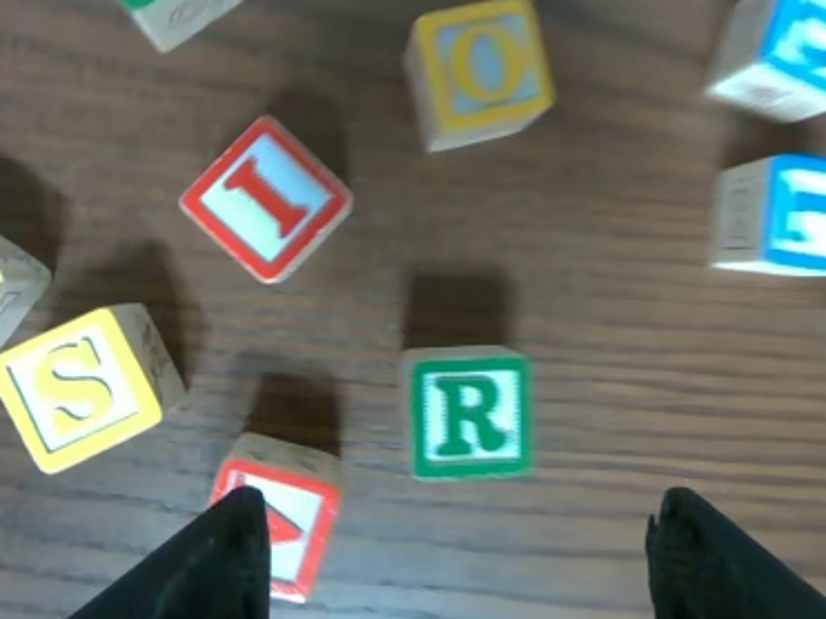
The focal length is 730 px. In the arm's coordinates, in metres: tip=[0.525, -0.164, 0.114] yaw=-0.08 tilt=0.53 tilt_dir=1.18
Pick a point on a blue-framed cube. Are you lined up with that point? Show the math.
Blue-framed cube: at (793, 70)
Going straight down, the gripper lands at: (379, 411)
Error right in the image: about 0.106 m
Error up in the image: about 0.094 m
Image right, in the arm's axes = (cos(yaw), sin(yaw)) = (cos(-0.08), sin(-0.08)) = (0.997, -0.080)
Image up, in the arm's axes = (-sin(yaw), cos(yaw)) = (0.080, 0.997)
Move = error right * image right + error up * image up = 0.106 * (0.997, -0.080) + 0.094 * (0.080, 0.997) = (0.113, 0.085) m
New position = tip + move = (0.525, -0.164) + (0.113, 0.085) = (0.638, -0.079) m
Length of the move = sqrt(0.113^2 + 0.085^2) = 0.141 m
Lined up (within 0.02 m)? 0.141 >= 0.02, so no
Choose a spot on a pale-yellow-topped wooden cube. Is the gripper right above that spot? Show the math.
Pale-yellow-topped wooden cube: at (85, 381)
Going straight down, the gripper lands at: (379, 411)
Error right in the image: about -0.069 m
Error up in the image: about 0.011 m
Image right, in the arm's axes = (cos(yaw), sin(yaw)) = (cos(-0.08), sin(-0.08)) = (0.997, -0.080)
Image up, in the arm's axes = (-sin(yaw), cos(yaw)) = (0.080, 0.997)
Move = error right * image right + error up * image up = -0.069 * (0.997, -0.080) + 0.011 * (0.080, 0.997) = (-0.068, 0.016) m
New position = tip + move = (0.525, -0.164) + (-0.068, 0.016) = (0.457, -0.148) m
Length of the move = sqrt((-0.068)^2 + 0.016^2) = 0.070 m
Lined up (within 0.02 m)? 0.070 >= 0.02, so no
